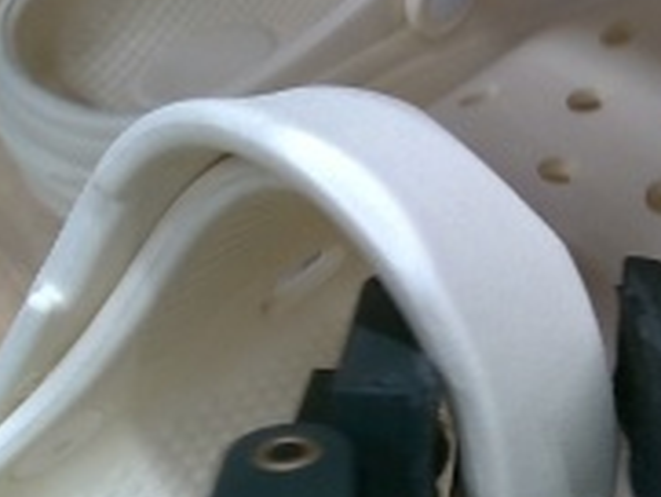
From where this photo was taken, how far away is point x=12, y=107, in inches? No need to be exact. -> 7 inches
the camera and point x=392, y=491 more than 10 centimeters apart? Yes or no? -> no
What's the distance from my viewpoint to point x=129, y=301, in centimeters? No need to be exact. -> 15 centimeters
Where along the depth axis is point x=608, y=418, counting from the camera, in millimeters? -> 88 millimeters
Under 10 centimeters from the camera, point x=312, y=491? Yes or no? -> yes
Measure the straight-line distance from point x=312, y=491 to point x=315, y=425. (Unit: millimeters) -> 12 millimeters
